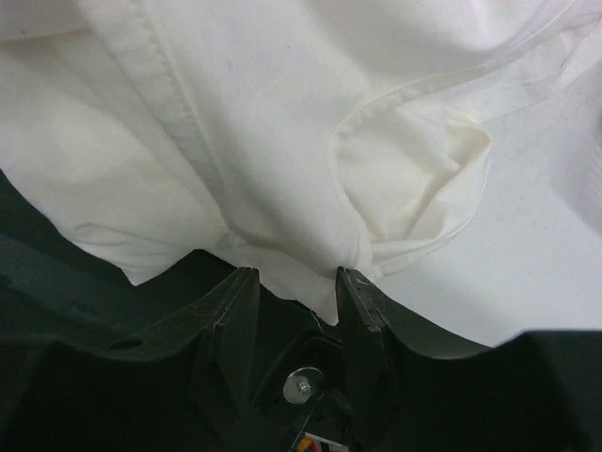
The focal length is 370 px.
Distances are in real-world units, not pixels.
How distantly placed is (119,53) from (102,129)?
5.7 cm

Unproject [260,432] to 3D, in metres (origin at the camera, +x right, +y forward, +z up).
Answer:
(-0.027, 0.257, -0.145)

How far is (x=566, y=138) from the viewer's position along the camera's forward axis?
10.44 inches

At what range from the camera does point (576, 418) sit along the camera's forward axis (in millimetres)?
29

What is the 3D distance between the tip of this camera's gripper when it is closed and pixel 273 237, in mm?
29

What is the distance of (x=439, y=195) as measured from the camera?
209mm

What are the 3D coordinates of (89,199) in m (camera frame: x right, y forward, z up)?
(-0.090, 0.158, 0.011)

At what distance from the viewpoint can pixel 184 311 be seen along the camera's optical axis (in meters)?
0.10

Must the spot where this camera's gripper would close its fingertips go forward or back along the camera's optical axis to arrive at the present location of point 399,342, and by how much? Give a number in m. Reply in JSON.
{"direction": "back", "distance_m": 0.077}

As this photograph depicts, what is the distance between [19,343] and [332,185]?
153 millimetres

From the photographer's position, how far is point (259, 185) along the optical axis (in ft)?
0.52

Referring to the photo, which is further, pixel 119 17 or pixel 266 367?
pixel 266 367

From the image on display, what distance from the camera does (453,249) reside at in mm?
264

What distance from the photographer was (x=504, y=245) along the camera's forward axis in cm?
27.7

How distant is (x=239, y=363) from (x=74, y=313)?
0.471 ft

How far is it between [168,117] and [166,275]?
105 millimetres

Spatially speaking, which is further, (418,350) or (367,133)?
(367,133)

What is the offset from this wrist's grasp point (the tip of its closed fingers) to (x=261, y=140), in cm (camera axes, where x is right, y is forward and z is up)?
(-1.2, 0.1, 5.3)

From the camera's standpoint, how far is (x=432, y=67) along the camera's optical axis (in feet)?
0.55

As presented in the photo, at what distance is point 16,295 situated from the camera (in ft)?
0.62

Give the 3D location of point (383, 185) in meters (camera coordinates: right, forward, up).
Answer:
(0.044, 0.194, 0.021)

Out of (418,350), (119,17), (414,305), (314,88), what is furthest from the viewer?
(414,305)

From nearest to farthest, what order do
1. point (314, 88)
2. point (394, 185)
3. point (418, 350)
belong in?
point (418, 350) → point (314, 88) → point (394, 185)

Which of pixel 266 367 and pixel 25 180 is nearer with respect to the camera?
pixel 25 180

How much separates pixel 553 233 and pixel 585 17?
0.492ft

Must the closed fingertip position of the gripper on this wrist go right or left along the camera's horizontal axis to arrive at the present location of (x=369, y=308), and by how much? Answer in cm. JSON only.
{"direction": "right", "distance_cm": 2.1}

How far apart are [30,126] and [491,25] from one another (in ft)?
0.70
